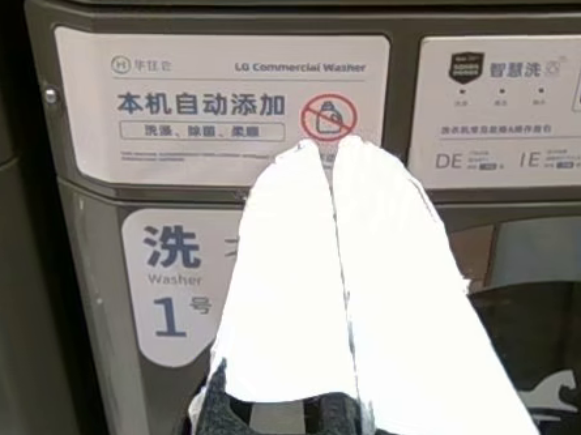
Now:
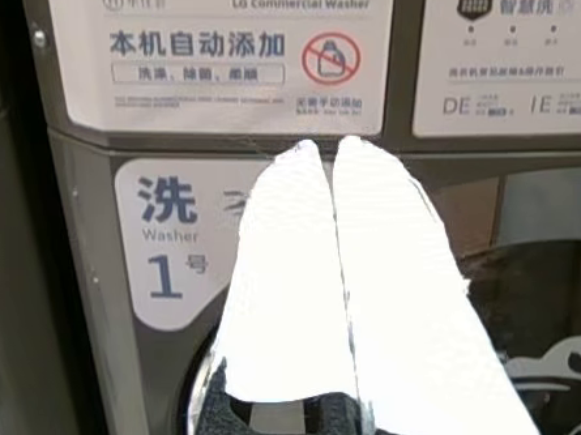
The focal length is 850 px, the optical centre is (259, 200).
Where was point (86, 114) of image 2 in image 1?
[95, 167]
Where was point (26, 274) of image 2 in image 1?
[36, 311]
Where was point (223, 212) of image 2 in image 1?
[225, 257]
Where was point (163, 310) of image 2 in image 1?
[168, 347]
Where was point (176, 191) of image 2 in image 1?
[181, 238]
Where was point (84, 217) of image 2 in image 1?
[92, 261]
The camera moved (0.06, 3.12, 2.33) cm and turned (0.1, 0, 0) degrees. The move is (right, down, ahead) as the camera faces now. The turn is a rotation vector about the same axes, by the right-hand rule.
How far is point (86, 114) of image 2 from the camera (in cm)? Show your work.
Same point in image 1: (95, 167)
Lens distortion: small
With the camera's turn undone = (95, 167) rotated by (-0.1, 0, 0) degrees = (95, 168)
Shift in y = 168 - 114 = 54 px
Pixels from centre = 168 - 200 = -32 px
Depth = (focal length * move down - pixels from centre * move ahead) / shift = (850 * 3.12 - (-32) * 2.33) / 54 = (2652 - (-74.56)) / 54 = 2726.56 / 54 = 50.5 cm
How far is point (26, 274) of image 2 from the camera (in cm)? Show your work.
Same point in image 1: (36, 311)
Lens distortion: small
With the camera's turn undone = (36, 311) rotated by (-0.1, 0, 0) degrees = (36, 313)
Shift in y = 313 - 274 = 39 px
Pixels from centre = 313 - 200 = 113 px
Depth = (focal length * move down - pixels from centre * move ahead) / shift = (850 * 3.12 - 113 * 2.33) / 39 = (2652 - 263.29) / 39 = 2388.71 / 39 = 61.2 cm
